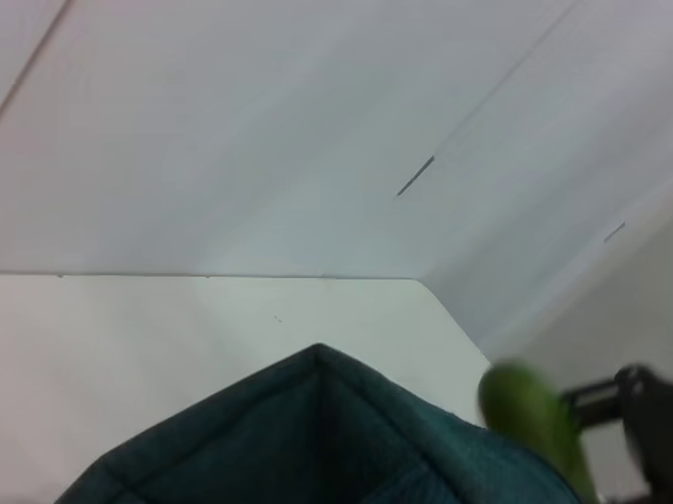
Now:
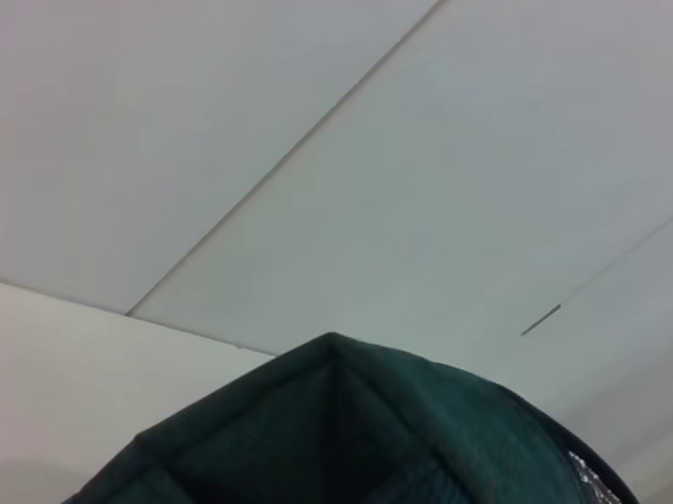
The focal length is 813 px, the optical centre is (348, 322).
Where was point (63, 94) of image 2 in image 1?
out of view
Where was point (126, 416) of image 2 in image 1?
out of view
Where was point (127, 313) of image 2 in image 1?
out of view
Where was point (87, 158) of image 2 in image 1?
out of view
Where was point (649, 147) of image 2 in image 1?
out of view
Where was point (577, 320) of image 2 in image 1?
[454, 169]
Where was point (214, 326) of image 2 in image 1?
[21, 261]
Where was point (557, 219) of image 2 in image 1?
[404, 70]
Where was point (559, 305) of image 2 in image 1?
[431, 158]
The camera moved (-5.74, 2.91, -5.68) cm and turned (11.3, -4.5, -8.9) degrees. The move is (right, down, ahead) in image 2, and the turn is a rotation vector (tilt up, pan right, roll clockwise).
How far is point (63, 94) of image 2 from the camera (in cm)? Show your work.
Same point in image 1: out of view, so can't triangulate
Estimated depth ~ 33.7 cm
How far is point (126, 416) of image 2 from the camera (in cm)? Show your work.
Same point in image 1: out of view, so can't triangulate
Estimated depth ~ 41.7 cm
